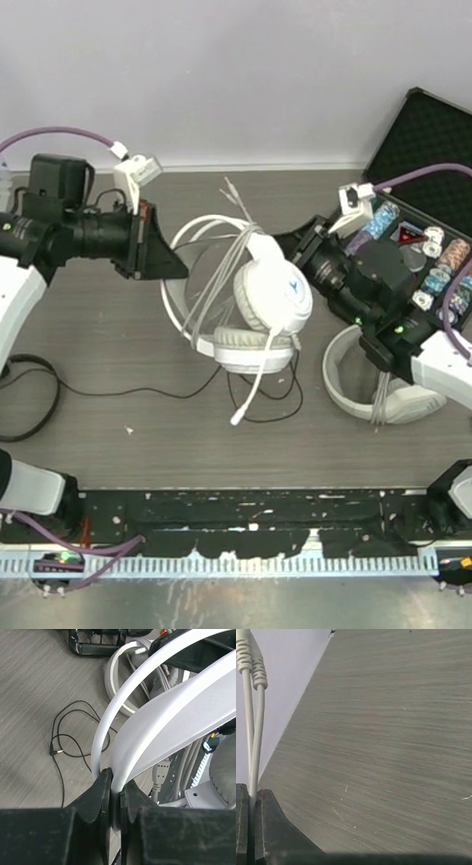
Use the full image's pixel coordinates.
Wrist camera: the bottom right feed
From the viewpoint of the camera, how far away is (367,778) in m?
0.539

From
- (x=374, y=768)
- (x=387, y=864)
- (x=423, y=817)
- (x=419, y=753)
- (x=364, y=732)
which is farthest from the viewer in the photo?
(x=364, y=732)

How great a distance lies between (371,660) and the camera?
0.670 meters

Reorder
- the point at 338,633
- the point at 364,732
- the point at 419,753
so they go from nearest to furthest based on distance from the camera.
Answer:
the point at 419,753 → the point at 364,732 → the point at 338,633

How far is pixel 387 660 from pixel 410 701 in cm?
11.5

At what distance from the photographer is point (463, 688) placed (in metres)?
0.512

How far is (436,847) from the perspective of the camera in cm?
42.7

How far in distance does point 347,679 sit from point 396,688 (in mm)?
128

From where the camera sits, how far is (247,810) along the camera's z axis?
0.357ft

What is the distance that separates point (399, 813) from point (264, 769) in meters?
0.357

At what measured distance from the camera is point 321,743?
0.647 m

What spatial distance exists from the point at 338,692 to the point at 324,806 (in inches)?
9.13

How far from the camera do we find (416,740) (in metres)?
0.517

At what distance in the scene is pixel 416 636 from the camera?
620 millimetres

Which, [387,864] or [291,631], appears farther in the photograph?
[291,631]

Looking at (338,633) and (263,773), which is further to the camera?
(338,633)

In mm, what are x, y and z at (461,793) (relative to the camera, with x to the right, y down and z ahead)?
(115, 53, 441)

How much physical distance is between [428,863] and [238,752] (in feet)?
2.576

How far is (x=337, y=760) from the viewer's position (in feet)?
1.963

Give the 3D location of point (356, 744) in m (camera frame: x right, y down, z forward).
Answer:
(0.002, -0.003, 0.589)

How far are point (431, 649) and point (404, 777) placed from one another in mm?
207

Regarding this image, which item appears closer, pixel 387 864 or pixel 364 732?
pixel 387 864

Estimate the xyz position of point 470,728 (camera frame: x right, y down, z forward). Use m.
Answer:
(0.134, -0.022, 0.475)
